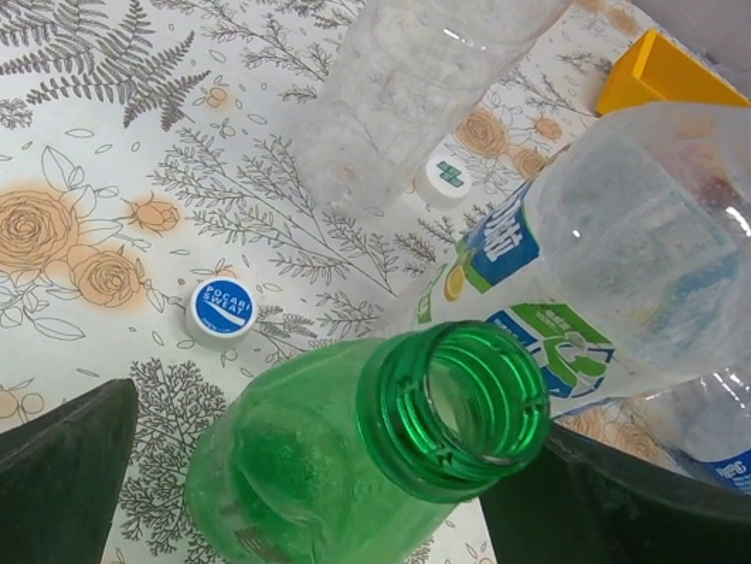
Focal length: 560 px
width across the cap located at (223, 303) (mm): 28
